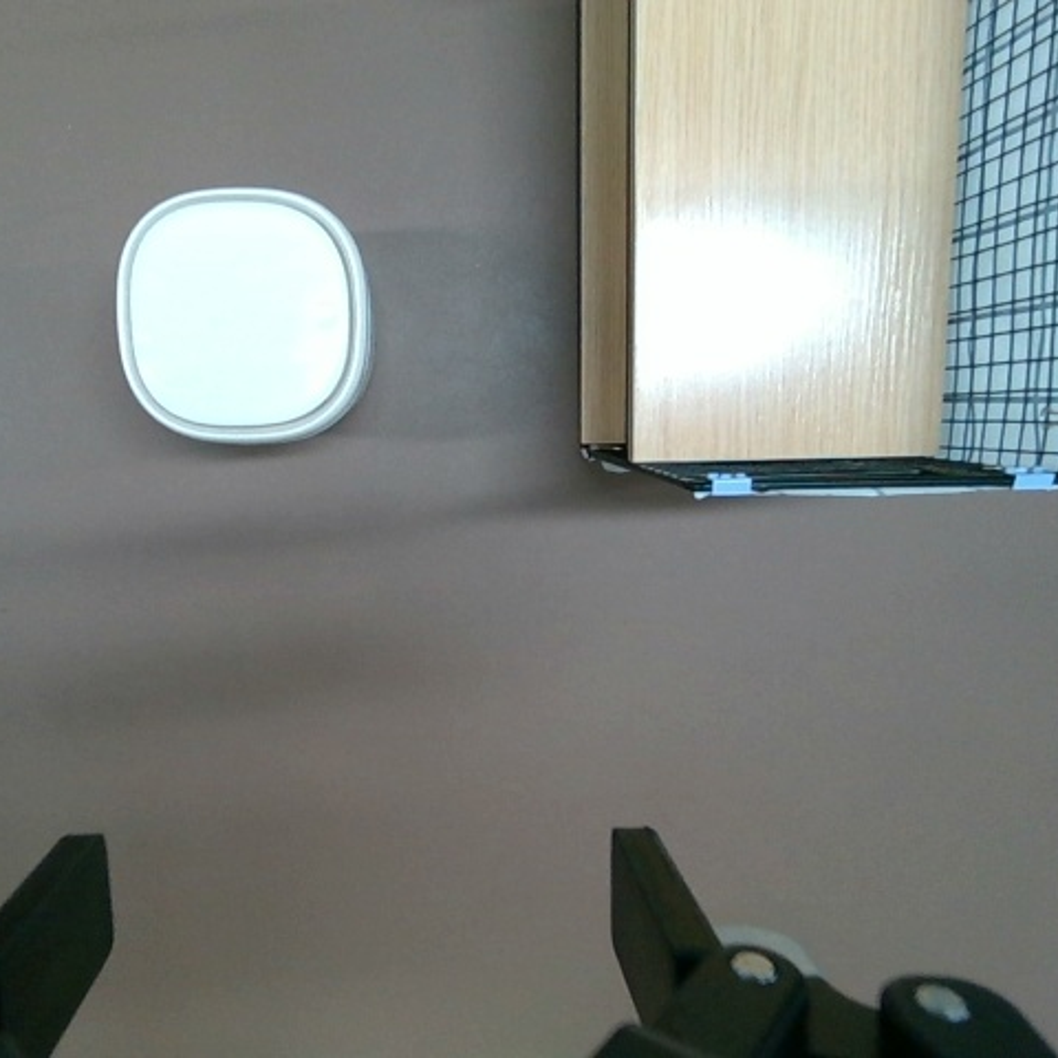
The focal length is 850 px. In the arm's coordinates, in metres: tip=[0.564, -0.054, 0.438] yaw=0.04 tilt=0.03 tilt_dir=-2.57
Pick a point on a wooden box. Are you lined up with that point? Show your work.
Wooden box: at (801, 232)
Going straight down, the gripper lands at: (429, 514)
Offset right in the image ≈ 0.187 m
Offset up in the image ≈ 0.155 m
Image right, in the arm's axes = (cos(yaw), sin(yaw)) = (cos(0.04), sin(0.04)) = (0.999, 0.040)
Image up, in the arm's axes = (-sin(yaw), cos(yaw)) = (-0.040, 0.999)
Move = offset right × image right + offset up × image up = 0.187 × (0.999, 0.040) + 0.155 × (-0.040, 0.999) = (0.181, 0.162) m
Goal = tip + move = (0.564, -0.054) + (0.181, 0.162) = (0.745, 0.108) m
Distance to move = √(0.181² + 0.162²) = 0.243 m
Lined up (within 0.02 m)? 0.243 ≥ 0.02, so no
